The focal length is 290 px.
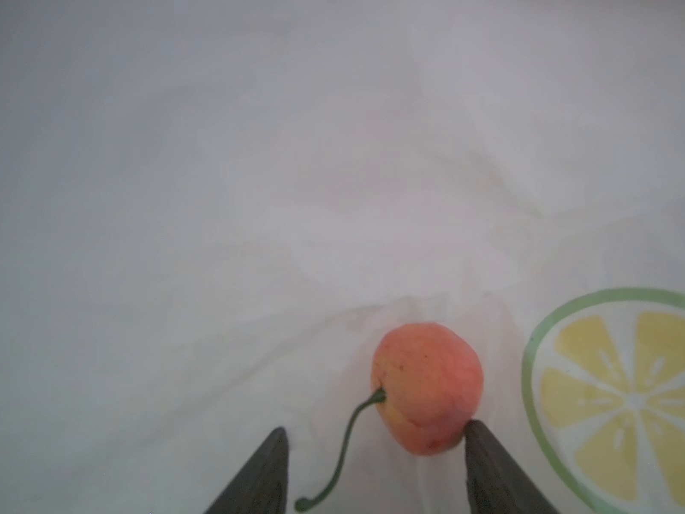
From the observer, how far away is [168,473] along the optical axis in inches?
4.57

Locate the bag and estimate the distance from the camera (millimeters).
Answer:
(239,178), 240 millimeters

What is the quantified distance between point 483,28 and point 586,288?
0.254 metres

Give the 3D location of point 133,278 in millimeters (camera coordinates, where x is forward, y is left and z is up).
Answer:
(189, 131, -13)

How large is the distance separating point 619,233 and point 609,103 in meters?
0.134

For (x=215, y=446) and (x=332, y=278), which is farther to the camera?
(x=332, y=278)

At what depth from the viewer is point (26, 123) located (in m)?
0.265

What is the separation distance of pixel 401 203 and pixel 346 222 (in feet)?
0.127

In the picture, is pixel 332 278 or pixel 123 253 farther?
pixel 123 253

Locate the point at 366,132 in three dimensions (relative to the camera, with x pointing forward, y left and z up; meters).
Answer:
(0.255, -0.023, 0.103)

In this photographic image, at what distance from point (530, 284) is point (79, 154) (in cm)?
35.4

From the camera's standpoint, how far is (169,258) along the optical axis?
19.5 cm

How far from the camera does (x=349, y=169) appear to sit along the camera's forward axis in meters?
0.225

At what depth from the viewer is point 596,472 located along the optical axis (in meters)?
0.093

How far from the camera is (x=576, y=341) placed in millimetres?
118

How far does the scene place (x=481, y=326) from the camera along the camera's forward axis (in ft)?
0.423

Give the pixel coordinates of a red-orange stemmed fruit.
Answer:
(427,386)

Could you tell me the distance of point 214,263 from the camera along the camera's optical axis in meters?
0.186

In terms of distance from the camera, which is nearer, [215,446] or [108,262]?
[215,446]

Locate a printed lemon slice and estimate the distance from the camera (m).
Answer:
(639, 401), 0.102 m
